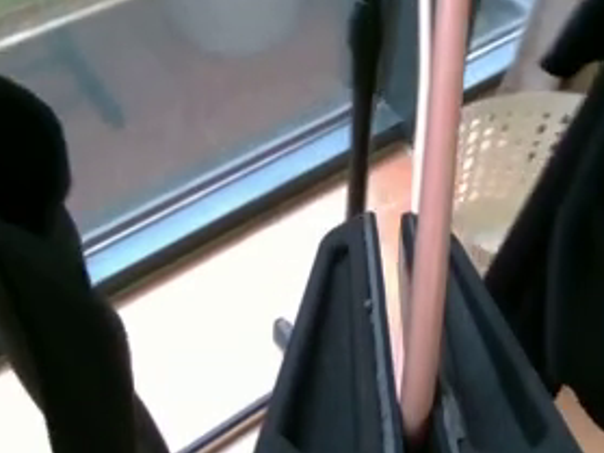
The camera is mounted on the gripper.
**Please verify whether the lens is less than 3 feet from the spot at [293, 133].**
no

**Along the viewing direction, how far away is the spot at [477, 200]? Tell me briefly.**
Its depth is about 4.5 feet.

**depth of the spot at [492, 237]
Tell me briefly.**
The depth is 4.5 feet.

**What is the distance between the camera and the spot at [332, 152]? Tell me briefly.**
It's 5.0 feet away.

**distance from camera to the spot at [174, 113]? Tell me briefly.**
Close to 4.3 feet.

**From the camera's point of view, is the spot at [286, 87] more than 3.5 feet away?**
yes

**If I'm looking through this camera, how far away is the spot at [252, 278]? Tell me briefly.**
Its depth is about 4.6 feet.

